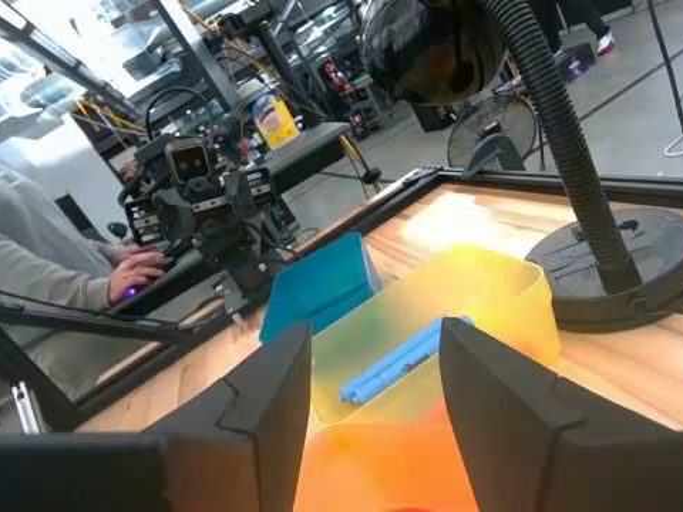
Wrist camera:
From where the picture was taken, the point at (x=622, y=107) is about 3.23 meters away.
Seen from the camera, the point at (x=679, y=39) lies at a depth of 3.60 meters.
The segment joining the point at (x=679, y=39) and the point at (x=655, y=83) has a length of 0.69 meters.
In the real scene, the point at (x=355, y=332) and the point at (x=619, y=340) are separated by 0.20 meters, point to point.
